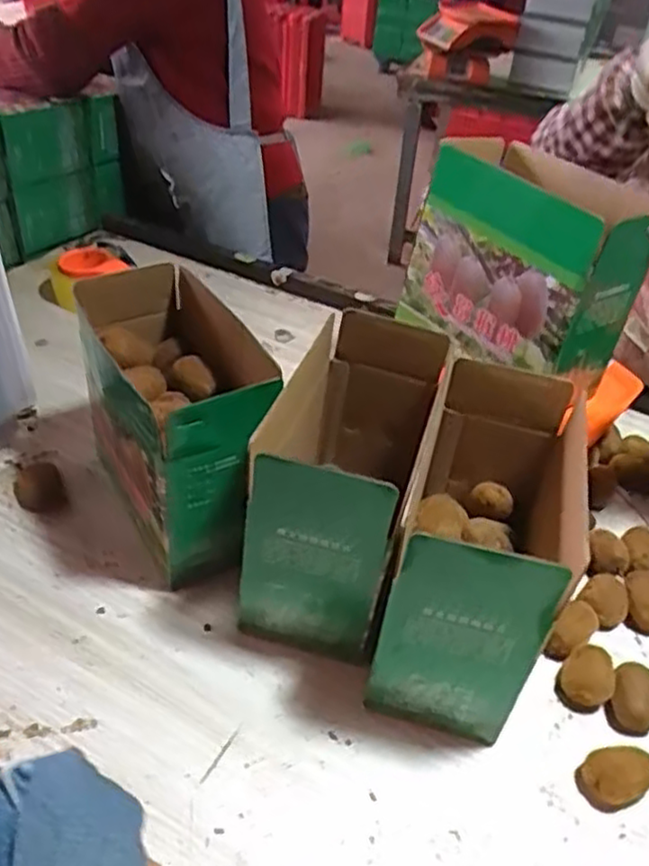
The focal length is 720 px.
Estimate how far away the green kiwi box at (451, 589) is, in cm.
64.9
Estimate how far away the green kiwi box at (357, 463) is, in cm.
68.6
